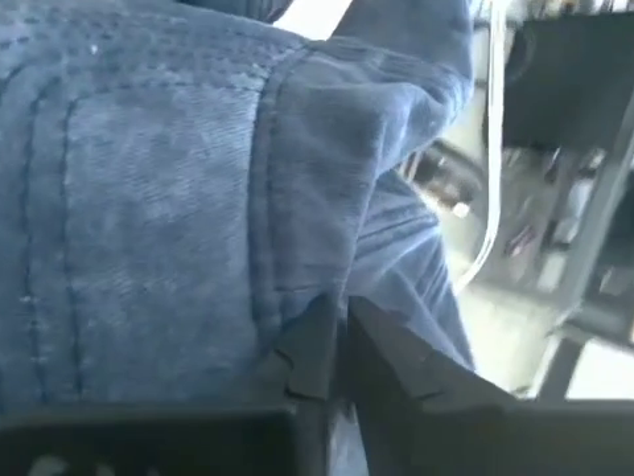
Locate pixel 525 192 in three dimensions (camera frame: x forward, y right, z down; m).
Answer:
(2.445, 1.167, -0.256)

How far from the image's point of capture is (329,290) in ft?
0.350

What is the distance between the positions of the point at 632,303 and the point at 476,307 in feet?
3.267

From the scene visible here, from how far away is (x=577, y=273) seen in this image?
210.7cm

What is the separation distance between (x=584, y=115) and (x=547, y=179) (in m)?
0.555

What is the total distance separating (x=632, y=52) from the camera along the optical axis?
1.735m

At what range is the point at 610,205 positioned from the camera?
2.004 metres

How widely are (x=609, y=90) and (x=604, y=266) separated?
0.802 m

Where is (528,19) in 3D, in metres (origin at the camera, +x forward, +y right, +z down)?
(2.018, 0.983, -1.016)

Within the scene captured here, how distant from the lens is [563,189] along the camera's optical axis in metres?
2.323

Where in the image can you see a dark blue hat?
(120,198)

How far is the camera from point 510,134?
2.077m

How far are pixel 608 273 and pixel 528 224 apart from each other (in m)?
0.519

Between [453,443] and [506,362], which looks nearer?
[453,443]

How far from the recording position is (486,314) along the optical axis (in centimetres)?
294.4

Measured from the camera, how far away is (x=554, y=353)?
11.575ft

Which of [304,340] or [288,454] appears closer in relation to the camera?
[288,454]

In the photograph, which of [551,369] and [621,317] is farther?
[551,369]
